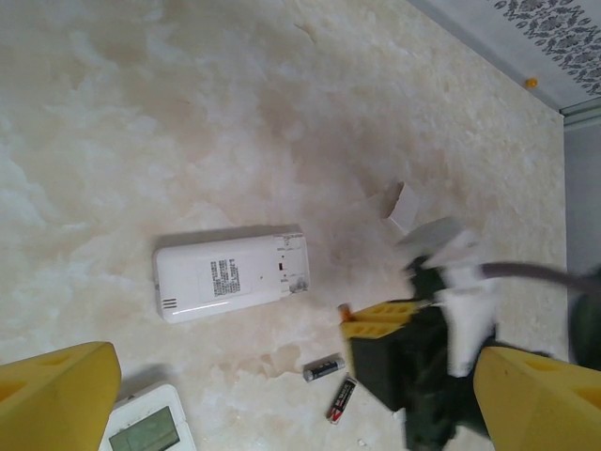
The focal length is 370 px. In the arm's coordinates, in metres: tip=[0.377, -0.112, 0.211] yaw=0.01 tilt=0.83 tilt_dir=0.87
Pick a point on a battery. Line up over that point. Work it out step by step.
Battery: pixel (339, 404)
Where the gripper would land: (128, 310)
Error right in the picture ≈ 0.185 m
Error up in the picture ≈ -0.092 m
Picture right, in the arm's axes = (cos(yaw), sin(yaw)) = (cos(0.01), sin(0.01)) = (1.000, 0.010)
Picture up, in the arm's axes = (-sin(yaw), cos(yaw)) = (-0.010, 1.000)
Move = error right × picture right + error up × picture up = 0.185 × (1.000, 0.010) + (-0.092) × (-0.010, 1.000) = (0.186, -0.090) m
New position = tip + move = (0.377, -0.112) + (0.186, -0.090) = (0.563, -0.202) m
Length of the move = √(0.186² + (-0.090)²) = 0.207 m
Lined up already (within 0.02 m)? 0.207 ≥ 0.02, so no
